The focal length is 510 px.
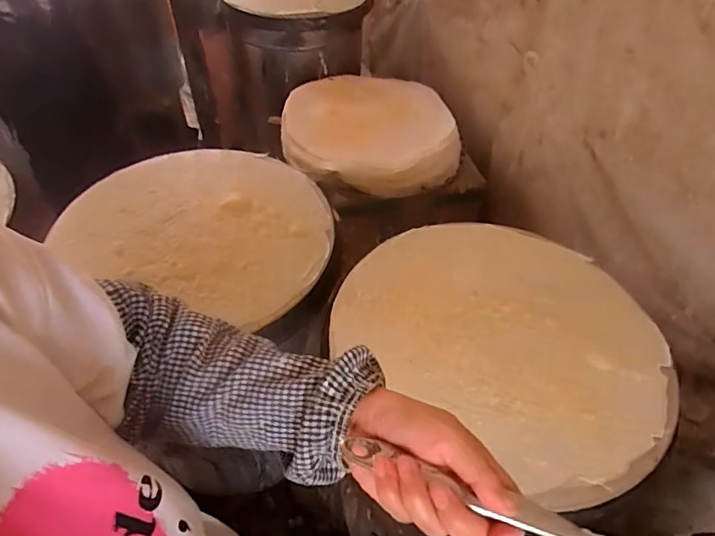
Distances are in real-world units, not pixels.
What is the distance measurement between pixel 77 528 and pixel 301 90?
1.156 meters

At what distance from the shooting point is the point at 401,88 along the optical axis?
1.261 metres

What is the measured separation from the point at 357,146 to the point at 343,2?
47.4 centimetres

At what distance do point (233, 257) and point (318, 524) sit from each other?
74.6 centimetres

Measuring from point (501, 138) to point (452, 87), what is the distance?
29.7 cm

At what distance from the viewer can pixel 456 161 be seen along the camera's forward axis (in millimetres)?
1111

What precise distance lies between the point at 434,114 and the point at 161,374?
96.9 centimetres

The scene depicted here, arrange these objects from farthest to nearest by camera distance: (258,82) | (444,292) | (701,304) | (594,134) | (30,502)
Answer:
(258,82) > (594,134) > (701,304) > (444,292) > (30,502)

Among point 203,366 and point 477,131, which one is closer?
point 203,366

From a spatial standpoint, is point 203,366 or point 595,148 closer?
point 203,366

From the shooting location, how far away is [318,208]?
0.744 metres

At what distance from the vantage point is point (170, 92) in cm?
211.6

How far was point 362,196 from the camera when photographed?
3.518 ft

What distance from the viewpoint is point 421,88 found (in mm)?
1264

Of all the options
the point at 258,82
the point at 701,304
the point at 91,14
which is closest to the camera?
the point at 701,304

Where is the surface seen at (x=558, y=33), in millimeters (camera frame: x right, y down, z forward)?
(359, -419, 907)

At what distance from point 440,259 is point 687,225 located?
0.376 m

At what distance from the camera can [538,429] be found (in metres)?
0.519

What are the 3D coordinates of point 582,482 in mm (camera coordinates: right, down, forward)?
(216, 206, 487)

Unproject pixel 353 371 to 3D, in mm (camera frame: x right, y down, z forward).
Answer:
(-3, 71, 350)

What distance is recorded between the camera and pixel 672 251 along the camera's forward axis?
0.772 metres

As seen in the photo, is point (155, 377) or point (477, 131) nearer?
point (155, 377)

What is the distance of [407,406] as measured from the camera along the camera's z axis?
1.090 ft
